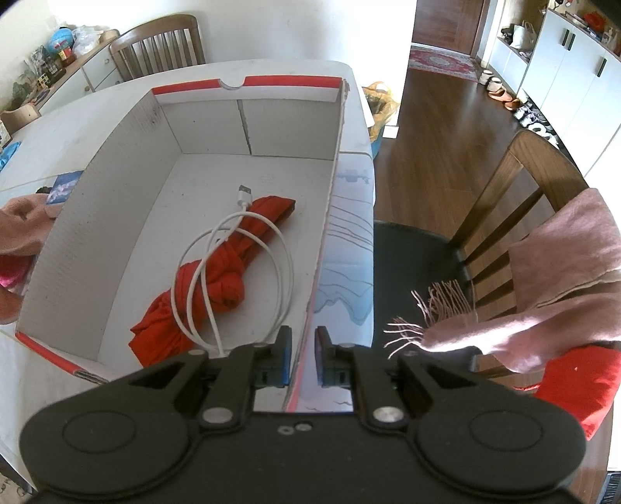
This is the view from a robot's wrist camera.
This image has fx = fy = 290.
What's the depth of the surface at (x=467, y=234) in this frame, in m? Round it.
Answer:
0.58 m.
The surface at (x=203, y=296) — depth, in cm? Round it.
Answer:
21 cm.
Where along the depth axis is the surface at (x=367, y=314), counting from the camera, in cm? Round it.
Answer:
24 cm.
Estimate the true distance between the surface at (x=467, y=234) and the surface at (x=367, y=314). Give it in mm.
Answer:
478 mm.
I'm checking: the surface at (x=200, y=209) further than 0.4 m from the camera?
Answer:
No.
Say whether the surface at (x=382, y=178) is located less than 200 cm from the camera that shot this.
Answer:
Yes.
